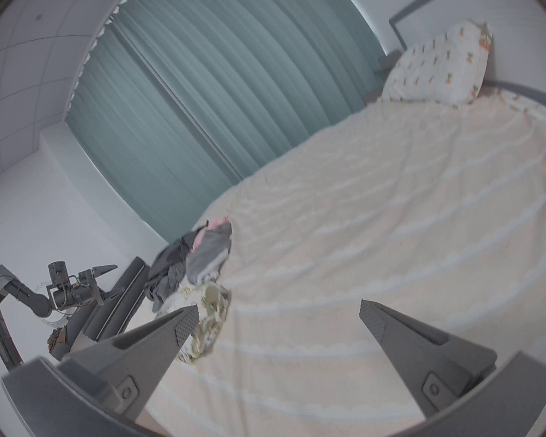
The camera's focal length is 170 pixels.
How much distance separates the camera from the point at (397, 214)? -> 26.1 centimeters
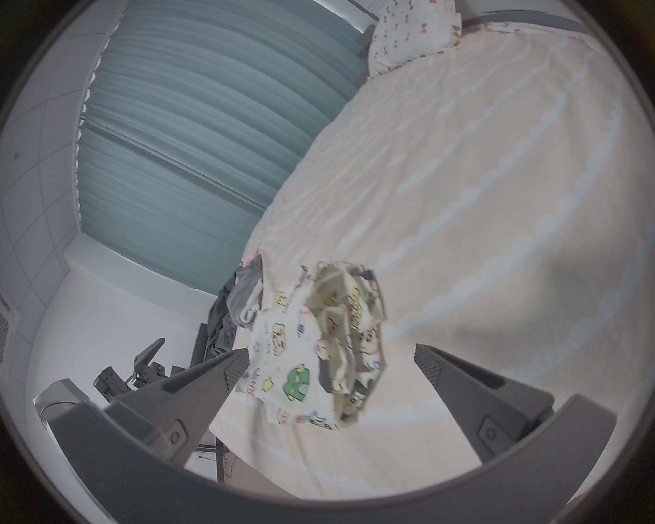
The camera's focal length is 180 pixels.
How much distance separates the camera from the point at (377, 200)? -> 25.1 centimeters
